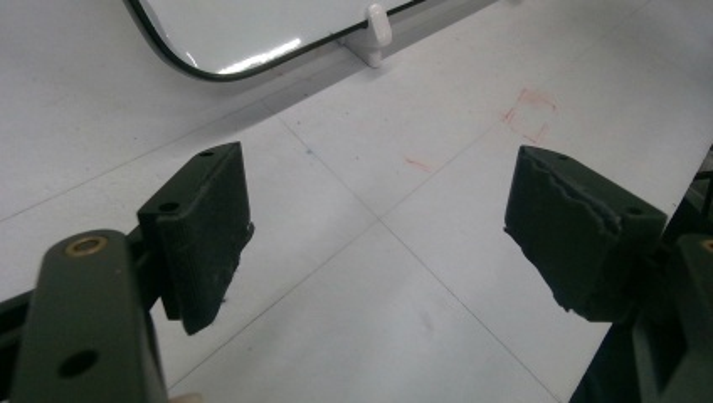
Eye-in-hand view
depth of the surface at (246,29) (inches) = 6.4
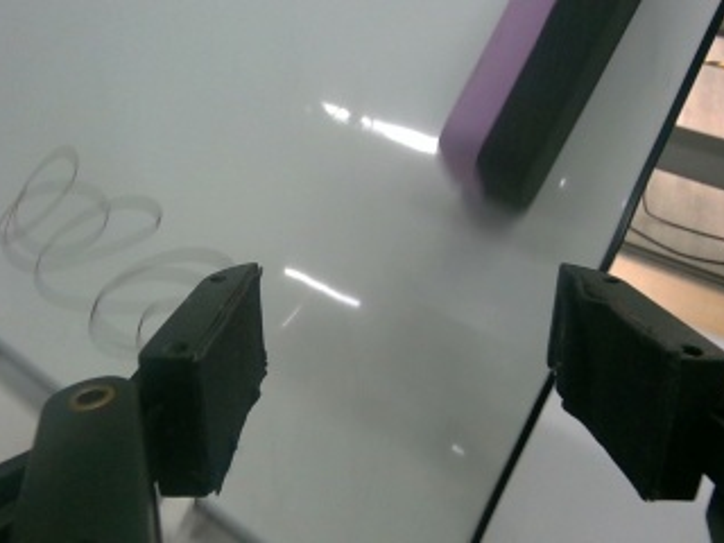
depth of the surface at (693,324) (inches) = 16.0
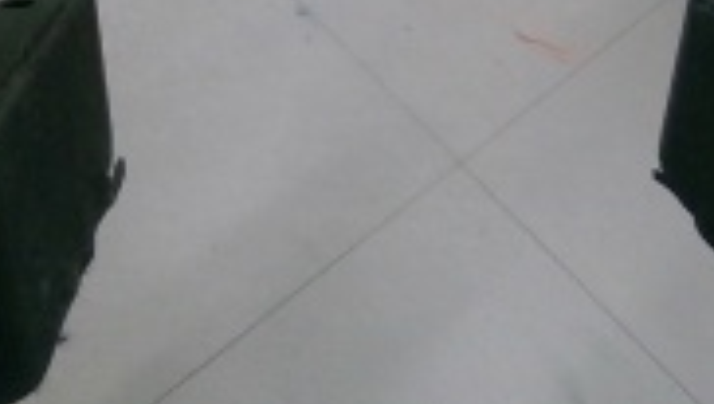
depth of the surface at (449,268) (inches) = 6.6
